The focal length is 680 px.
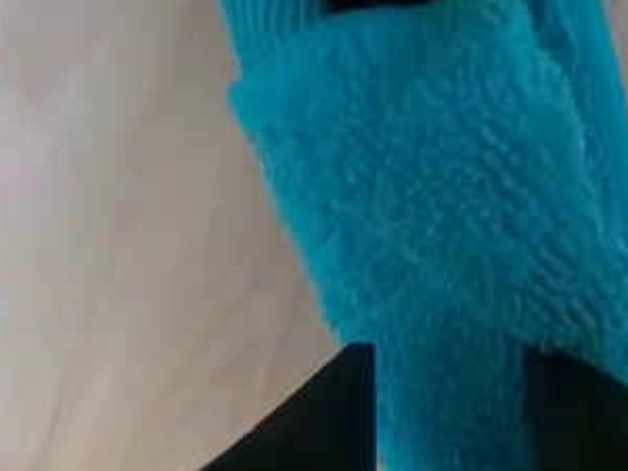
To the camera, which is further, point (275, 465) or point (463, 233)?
point (463, 233)

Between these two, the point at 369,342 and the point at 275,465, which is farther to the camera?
the point at 369,342

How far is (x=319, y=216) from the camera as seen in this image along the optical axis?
0.112 m

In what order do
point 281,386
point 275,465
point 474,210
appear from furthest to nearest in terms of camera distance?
point 281,386 > point 474,210 > point 275,465

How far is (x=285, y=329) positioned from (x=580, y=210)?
0.215 ft

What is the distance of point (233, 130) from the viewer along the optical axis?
0.473 ft

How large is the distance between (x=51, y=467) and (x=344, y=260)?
0.288 feet

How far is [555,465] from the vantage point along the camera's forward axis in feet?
0.282

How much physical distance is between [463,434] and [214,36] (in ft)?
0.309

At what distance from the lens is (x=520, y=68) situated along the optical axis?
0.102 metres

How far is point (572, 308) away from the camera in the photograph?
0.322 feet

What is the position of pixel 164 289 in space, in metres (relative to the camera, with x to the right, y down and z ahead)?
(-0.031, 0.012, 0.147)

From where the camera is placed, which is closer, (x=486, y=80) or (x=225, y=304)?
(x=486, y=80)

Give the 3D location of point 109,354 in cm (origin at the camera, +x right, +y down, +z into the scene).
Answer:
(-4.4, 2.6, 14.9)

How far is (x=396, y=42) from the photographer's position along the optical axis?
0.107 metres

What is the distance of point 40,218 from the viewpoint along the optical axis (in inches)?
6.06

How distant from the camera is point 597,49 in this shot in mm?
118

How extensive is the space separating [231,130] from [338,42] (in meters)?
0.042

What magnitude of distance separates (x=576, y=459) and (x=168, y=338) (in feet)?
0.303

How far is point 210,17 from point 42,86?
0.040 metres

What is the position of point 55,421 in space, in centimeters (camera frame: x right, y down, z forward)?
(-5.6, 4.1, 15.2)

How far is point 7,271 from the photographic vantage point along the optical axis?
0.155 meters

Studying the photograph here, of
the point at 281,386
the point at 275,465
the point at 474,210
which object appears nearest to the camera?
the point at 275,465
